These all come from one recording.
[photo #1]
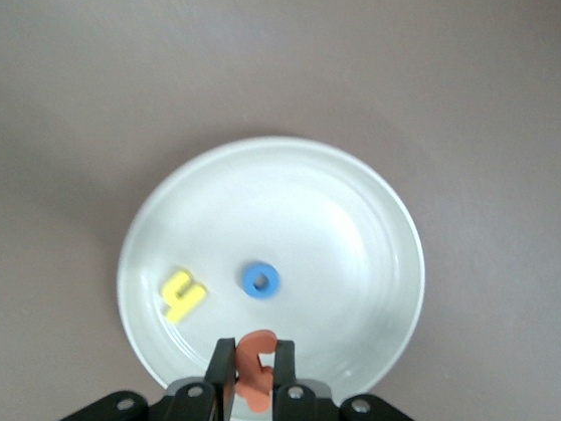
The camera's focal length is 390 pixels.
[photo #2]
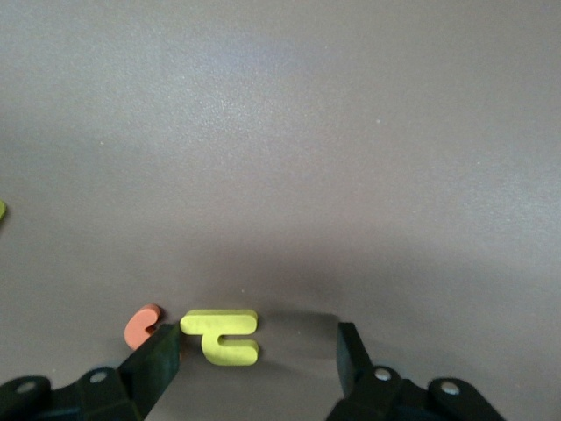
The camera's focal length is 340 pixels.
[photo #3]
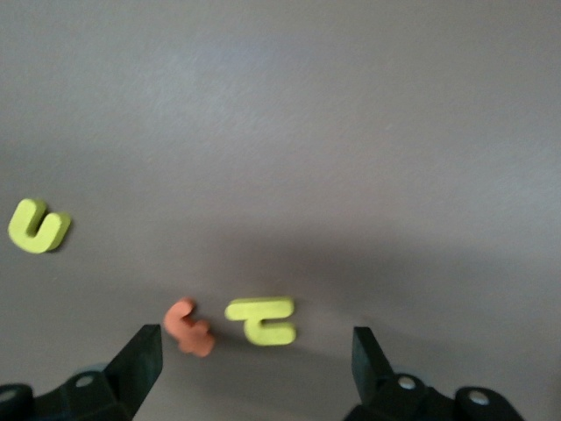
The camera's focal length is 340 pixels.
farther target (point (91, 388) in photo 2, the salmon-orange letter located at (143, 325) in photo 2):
The salmon-orange letter located at (143, 325) in photo 2.
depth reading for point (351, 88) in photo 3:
17.0 cm.
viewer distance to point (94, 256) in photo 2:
15.4 cm.
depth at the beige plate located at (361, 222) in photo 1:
26.3 cm.
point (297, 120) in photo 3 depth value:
17.2 cm.
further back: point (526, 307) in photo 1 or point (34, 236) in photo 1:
Point (526, 307) in photo 1.
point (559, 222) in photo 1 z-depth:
29.1 cm.
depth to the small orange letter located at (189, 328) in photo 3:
17.5 cm.
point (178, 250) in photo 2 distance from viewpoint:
15.4 cm.
